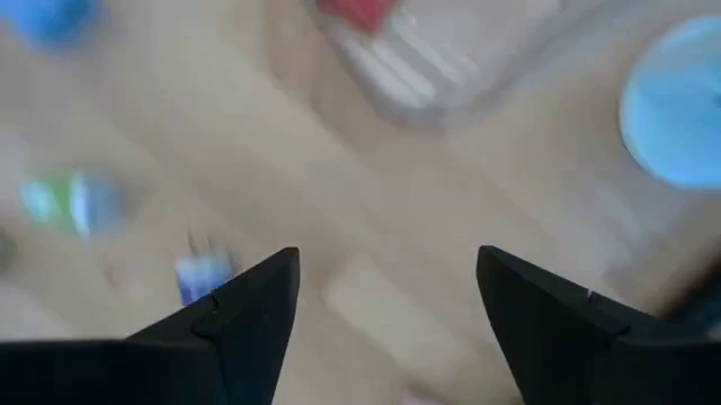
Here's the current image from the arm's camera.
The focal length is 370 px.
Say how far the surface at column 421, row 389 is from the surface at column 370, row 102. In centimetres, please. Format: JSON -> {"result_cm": 21.7}
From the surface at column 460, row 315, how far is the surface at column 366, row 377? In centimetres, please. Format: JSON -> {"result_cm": 8.6}
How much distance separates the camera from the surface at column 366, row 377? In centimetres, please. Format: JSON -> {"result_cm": 27.8}
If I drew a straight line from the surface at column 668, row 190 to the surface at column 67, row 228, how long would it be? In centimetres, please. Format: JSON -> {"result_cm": 42.6}
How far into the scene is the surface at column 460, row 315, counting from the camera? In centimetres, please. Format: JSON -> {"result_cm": 26.9}
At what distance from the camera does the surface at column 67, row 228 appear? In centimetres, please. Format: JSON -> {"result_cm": 26.0}
